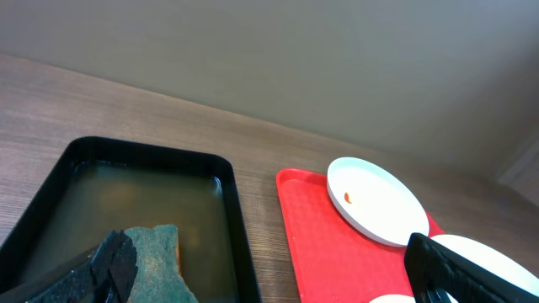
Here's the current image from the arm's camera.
Say the move that gets the fingers lined up with the red tray at [349, 268]. Give it in centimeters. A rough figure will do. Return JSON. Use signs: + is right and up.
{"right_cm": 10, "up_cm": -20}
Where's the black tray at [122, 184] relative to the claw, left or right? Return JSON.
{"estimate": "left"}
Determine how far the end effector tips are from the plate at [375, 202]. Give it in centimeters. A rough figure will do. Return JSON.
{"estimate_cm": 42}
Along the direction of approach, how far does the red tray at [349, 268] lie ahead of the tips in centimeters? A rough figure will do. Return JSON.
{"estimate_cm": 17}
Along the tool's pointing axis, how far past the tip is the black tray at [122, 184] in centimeters? A rough figure will do. Return JSON.
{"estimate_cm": 20}
